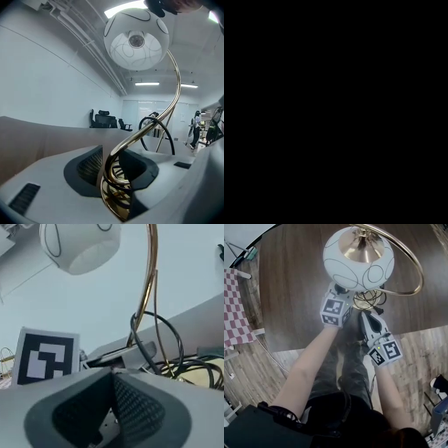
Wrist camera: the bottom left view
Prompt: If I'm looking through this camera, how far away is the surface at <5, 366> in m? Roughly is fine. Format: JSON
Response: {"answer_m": 1.7}

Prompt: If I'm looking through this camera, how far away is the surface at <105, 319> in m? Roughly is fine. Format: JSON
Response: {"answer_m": 1.9}

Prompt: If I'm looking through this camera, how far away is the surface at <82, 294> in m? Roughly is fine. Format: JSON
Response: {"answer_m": 1.9}

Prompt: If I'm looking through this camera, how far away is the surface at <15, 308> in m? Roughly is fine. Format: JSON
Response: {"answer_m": 2.2}

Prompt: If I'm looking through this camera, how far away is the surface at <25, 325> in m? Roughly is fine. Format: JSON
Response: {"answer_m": 2.2}

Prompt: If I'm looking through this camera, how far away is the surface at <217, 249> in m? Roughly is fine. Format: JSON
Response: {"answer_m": 1.4}

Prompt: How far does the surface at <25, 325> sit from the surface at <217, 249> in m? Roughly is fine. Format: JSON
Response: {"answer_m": 3.3}

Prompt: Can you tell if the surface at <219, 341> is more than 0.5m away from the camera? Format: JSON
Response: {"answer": false}

